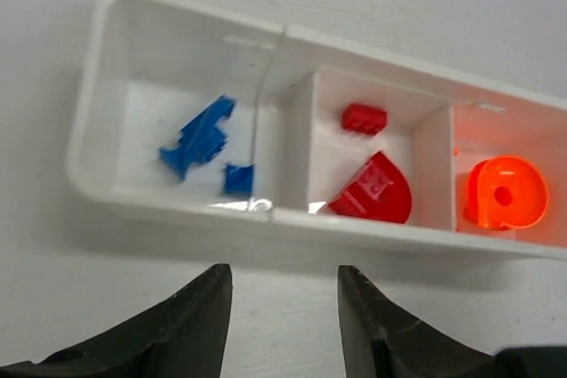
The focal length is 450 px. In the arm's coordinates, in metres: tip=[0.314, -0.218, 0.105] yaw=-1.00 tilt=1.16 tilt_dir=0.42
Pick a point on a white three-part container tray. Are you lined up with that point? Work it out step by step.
White three-part container tray: pixel (166, 55)
Spot straight below the gripper: (237, 300)
Error right in the picture ≈ -0.046 m
Error up in the picture ≈ 0.122 m
Picture right, in the arm's axes = (cos(yaw), sin(yaw)) = (cos(-1.00), sin(-1.00)) = (0.540, -0.841)
Picture up, in the arm's axes = (-sin(yaw), cos(yaw)) = (0.841, 0.540)
Move = error right × picture right + error up × picture up = -0.046 × (0.540, -0.841) + 0.122 × (0.841, 0.540) = (0.078, 0.105) m
Goal = tip + move = (0.314, -0.218) + (0.078, 0.105) = (0.392, -0.113) m
Distance to move = √(0.078² + 0.105²) = 0.131 m
Lined up (within 0.02 m)? 0.131 ≥ 0.02, so no
